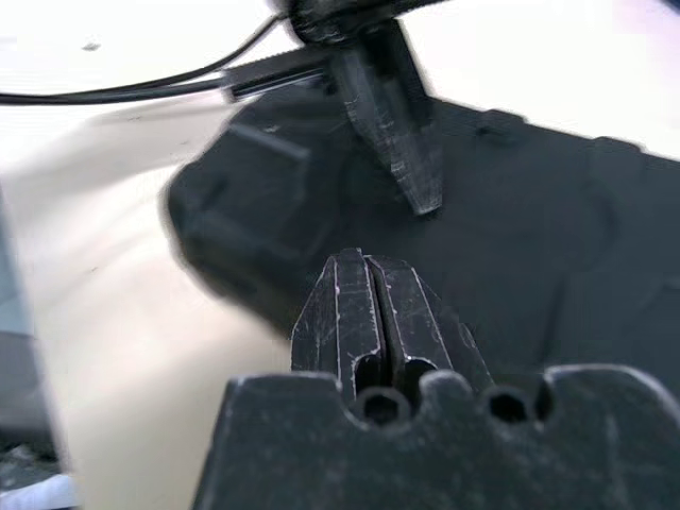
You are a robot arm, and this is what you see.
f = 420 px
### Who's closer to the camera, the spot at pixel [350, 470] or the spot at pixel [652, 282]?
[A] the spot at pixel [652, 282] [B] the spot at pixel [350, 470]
[B] the spot at pixel [350, 470]

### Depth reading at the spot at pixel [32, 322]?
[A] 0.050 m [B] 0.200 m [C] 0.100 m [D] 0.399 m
[B] 0.200 m

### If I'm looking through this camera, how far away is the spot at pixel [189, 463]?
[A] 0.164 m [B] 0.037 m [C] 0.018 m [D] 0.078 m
[A] 0.164 m

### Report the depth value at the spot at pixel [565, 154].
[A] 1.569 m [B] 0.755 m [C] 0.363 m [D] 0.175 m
[D] 0.175 m

